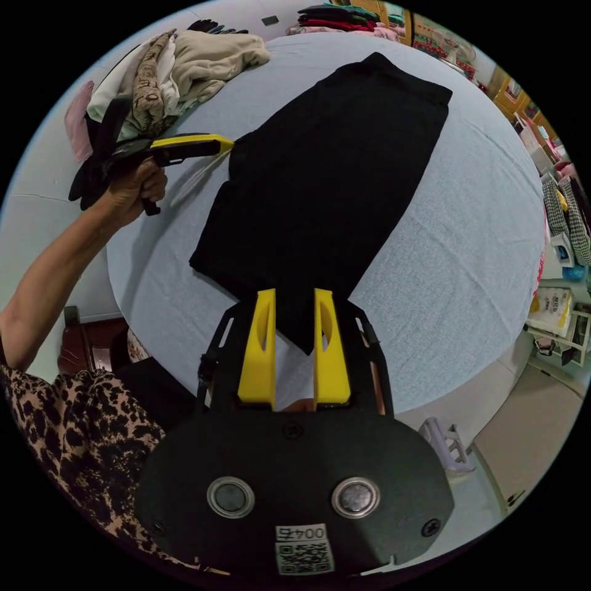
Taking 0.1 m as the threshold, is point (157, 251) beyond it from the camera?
yes
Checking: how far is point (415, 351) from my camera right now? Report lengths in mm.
approximately 186 mm
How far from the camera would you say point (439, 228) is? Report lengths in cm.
approximately 16.2 cm
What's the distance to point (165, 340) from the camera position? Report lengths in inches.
approximately 11.8 in
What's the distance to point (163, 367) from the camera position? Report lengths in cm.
approximately 31.5 cm
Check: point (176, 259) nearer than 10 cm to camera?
no
